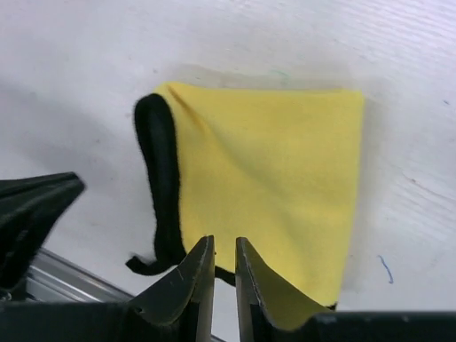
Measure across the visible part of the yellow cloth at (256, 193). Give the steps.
Real size: about 11.4 cm
Edge pixels: (180, 190), (355, 198)
Size in pixels = sqrt((355 - 180)^2 + (198 - 190)^2) = 175 px
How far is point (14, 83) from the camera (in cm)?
27.9
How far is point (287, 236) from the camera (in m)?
0.236
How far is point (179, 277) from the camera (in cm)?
9.7
